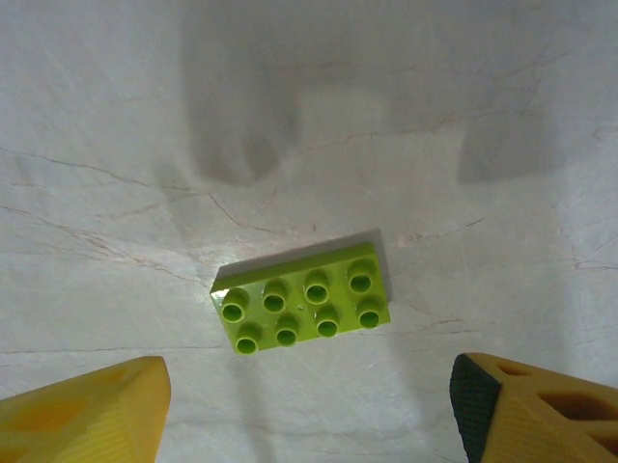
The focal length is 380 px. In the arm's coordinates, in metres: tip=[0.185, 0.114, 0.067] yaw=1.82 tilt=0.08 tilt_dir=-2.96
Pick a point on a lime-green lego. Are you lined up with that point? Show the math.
Lime-green lego: pixel (326, 294)
Spot straight below the gripper: (308, 280)
Gap right in the picture ≈ 0.006 m
Gap up in the picture ≈ -0.005 m
Picture right, in the arm's axes = (cos(yaw), sin(yaw)) = (cos(1.82), sin(1.82)) = (-0.247, 0.969)
Picture up, in the arm's axes = (-sin(yaw), cos(yaw)) = (-0.969, -0.247)
Move = gap right × picture right + gap up × picture up = 0.006 × (-0.247, 0.969) + (-0.005) × (-0.969, -0.247) = (0.003, 0.007) m
Goal = tip + move = (0.185, 0.114) + (0.003, 0.007) = (0.188, 0.121) m
Length of the move = √(0.003² + 0.007²) = 0.008 m
Lined up (within 0.02 m)? 0.008 < 0.02, so yes
